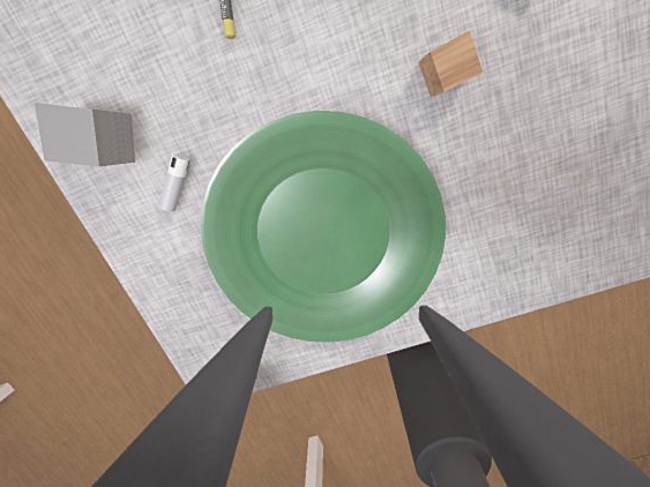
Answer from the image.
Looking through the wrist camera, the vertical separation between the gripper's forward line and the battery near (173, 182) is 3.9 cm up.
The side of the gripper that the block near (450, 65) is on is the right.
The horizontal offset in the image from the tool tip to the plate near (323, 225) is 0.9 cm to the left.
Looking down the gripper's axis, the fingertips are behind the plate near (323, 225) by 14.6 cm.
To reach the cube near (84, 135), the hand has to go left.
